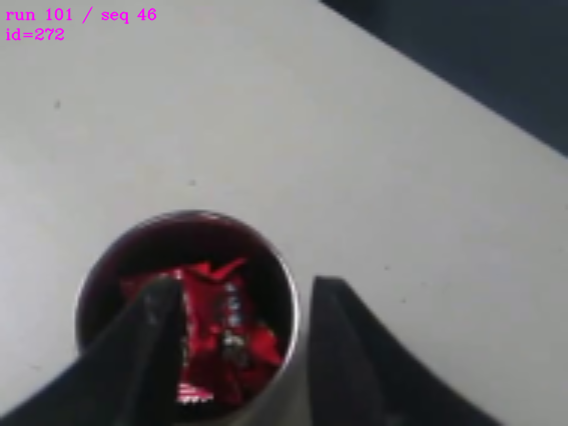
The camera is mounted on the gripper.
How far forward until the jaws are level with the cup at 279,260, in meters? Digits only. 0.06
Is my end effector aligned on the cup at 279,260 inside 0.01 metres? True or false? false
